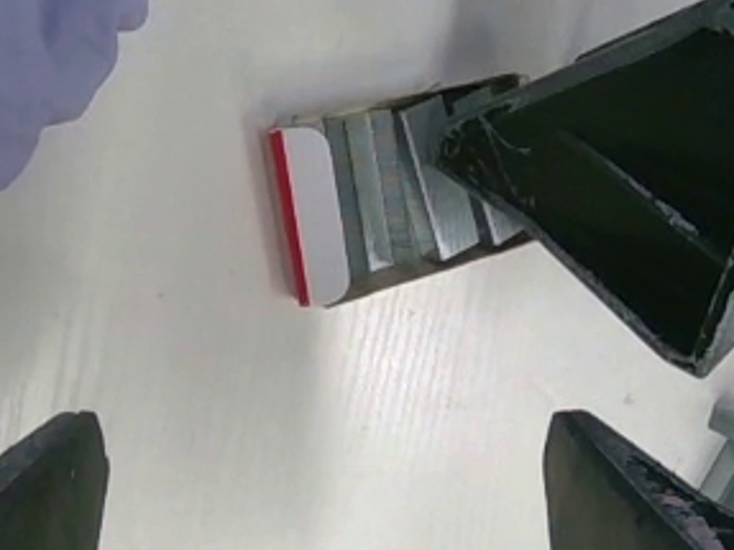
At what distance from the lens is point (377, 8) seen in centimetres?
25.2

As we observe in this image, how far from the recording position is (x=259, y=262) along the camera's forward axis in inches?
9.39

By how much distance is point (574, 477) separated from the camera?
5.15 inches

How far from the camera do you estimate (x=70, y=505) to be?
0.415 ft

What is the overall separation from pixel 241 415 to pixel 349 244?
0.044m

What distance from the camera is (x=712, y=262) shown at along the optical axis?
0.201 metres

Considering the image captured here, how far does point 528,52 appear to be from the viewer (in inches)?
11.03

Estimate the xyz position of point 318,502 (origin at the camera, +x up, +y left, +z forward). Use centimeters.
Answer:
(-5.2, 1.1, 25.2)

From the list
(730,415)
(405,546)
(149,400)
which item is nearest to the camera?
(149,400)

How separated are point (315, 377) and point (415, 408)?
3.1 cm

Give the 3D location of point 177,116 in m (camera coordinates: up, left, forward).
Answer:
(0.032, 0.039, 0.225)

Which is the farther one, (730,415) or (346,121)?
(730,415)

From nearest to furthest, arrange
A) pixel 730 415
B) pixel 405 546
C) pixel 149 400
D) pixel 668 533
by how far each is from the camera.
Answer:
pixel 668 533 → pixel 149 400 → pixel 405 546 → pixel 730 415

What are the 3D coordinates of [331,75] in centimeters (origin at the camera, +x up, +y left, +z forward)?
(4.4, 0.8, 24.6)

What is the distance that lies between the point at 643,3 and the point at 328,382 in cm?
13.9

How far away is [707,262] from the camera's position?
0.201 meters

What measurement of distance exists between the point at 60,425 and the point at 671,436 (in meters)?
0.230

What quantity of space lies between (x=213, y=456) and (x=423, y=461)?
0.058 metres

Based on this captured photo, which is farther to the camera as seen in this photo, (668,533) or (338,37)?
(338,37)

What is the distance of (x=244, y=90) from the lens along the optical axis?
23.3 centimetres

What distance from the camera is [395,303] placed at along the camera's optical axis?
261 millimetres

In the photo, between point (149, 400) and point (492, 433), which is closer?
point (149, 400)
